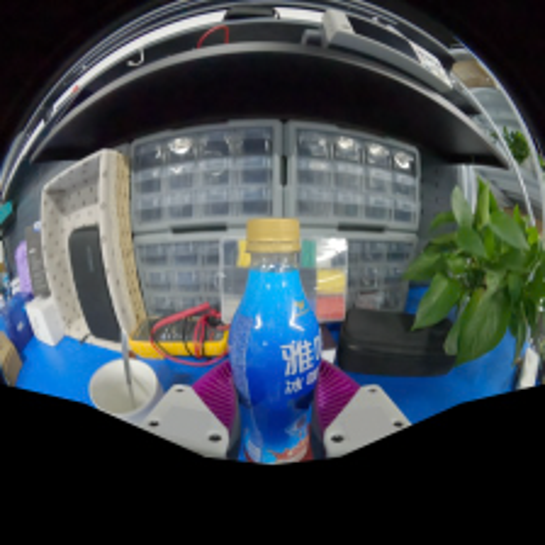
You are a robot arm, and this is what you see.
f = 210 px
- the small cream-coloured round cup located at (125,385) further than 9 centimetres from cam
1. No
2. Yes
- 2. Yes
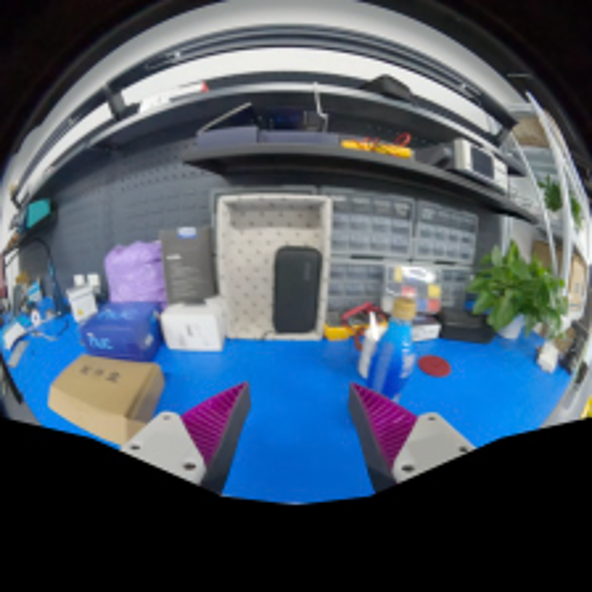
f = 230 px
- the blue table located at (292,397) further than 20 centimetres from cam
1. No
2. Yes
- 2. Yes
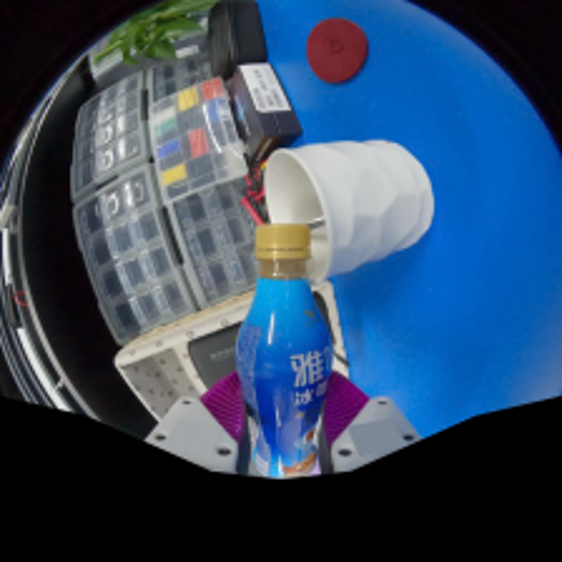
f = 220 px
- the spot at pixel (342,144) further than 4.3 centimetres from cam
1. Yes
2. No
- 1. Yes
